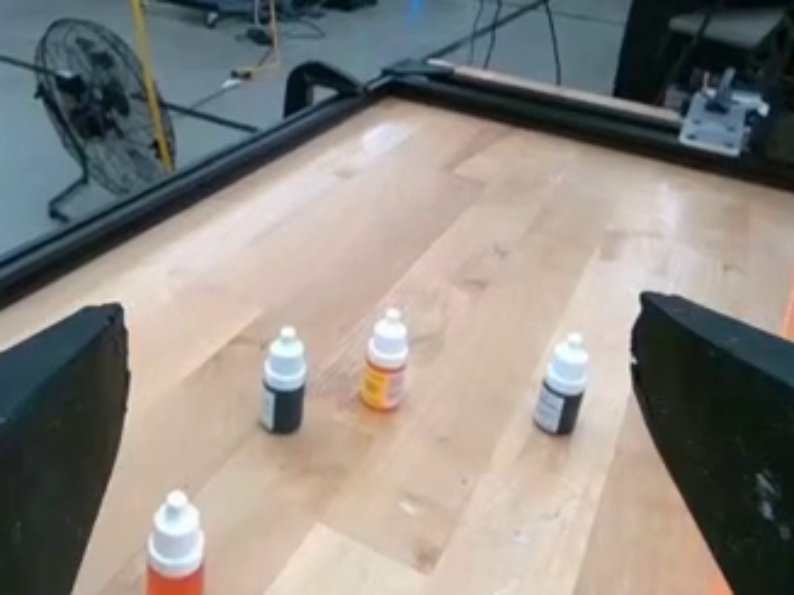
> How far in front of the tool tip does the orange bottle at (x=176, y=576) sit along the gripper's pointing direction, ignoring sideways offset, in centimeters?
About 9.9 centimeters
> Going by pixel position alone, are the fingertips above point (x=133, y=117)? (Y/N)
N
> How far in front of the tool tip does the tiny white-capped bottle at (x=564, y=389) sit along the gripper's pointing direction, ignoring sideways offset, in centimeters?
About 20.6 centimeters
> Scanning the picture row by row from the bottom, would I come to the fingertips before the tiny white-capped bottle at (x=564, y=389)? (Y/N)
N
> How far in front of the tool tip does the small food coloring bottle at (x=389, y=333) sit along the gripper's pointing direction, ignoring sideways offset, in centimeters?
About 22.0 centimeters
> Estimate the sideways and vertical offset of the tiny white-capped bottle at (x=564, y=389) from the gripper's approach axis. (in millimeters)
108 millimeters to the right and 155 millimeters down
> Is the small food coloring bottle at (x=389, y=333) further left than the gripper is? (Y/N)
N
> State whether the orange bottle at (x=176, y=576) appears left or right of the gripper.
Left
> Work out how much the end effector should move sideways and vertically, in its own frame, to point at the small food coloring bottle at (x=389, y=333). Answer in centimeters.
2.9 centimeters to the right and 13.4 centimeters down
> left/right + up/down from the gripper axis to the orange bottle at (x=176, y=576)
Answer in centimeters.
5.2 centimeters to the left and 15.3 centimeters down
